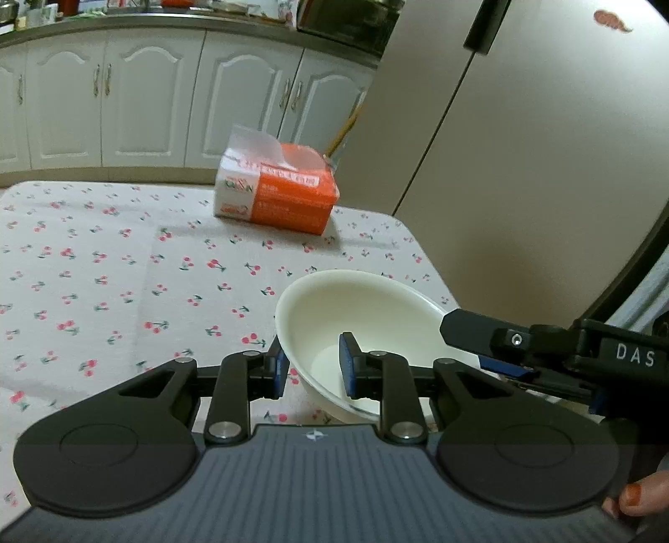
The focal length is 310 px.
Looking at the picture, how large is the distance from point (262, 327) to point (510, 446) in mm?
201

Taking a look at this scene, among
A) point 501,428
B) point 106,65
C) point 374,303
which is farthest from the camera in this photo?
point 106,65

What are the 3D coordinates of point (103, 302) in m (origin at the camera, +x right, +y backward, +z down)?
(-0.167, -0.187, 0.025)

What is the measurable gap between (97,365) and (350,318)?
6.67 inches

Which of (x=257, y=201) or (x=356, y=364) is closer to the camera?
(x=356, y=364)

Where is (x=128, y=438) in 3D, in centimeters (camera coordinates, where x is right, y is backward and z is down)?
(-4.4, -5.0, 3.8)

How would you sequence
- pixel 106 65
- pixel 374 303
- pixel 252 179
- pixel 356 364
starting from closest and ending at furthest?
pixel 356 364 < pixel 374 303 < pixel 252 179 < pixel 106 65

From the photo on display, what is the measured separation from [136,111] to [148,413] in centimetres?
118.6

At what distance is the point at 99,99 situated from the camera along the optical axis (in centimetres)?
76.4

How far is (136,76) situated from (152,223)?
0.943 metres

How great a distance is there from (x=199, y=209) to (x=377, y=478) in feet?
1.018

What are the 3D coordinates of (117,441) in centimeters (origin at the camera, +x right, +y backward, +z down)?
(-4.6, -4.8, 3.8)

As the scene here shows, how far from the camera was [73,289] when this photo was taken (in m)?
0.181

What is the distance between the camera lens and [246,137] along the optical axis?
304 millimetres

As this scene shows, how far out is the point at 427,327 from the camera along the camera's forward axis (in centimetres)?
17.2

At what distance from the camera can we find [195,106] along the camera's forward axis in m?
0.900

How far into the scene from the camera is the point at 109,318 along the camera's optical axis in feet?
0.593

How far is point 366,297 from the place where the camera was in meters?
0.173

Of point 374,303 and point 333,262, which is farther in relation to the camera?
point 333,262

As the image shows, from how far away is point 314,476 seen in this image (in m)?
0.050

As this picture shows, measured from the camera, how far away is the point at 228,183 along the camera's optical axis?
0.943ft

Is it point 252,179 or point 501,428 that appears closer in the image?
point 501,428
